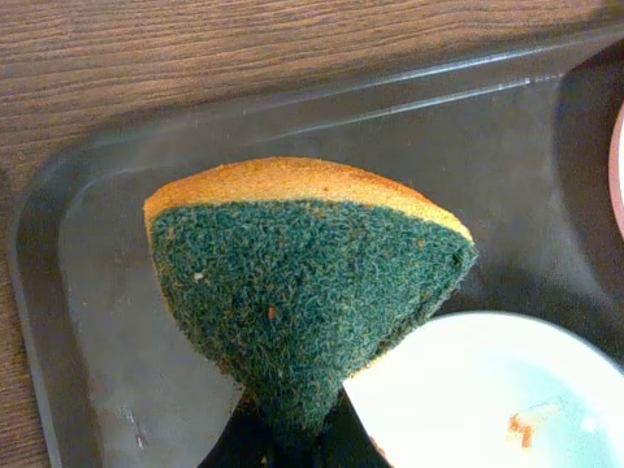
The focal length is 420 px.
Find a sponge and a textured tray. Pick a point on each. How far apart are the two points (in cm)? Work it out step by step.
Sponge: at (313, 259), depth ≈ 7.1 cm
Textured tray: at (484, 129), depth ≈ 21.9 cm
Gap in the image plane ≈ 11.1 cm
Depth gap = 21.9 - 7.1 = 14.8 cm
Distance = sqrt(gap in the image plane^2 + depth gap^2) = sqrt(11.1^2 + 14.8^2) = 18.5 cm
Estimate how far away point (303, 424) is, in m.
0.065
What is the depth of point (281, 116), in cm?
20.9
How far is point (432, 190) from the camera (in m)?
0.212
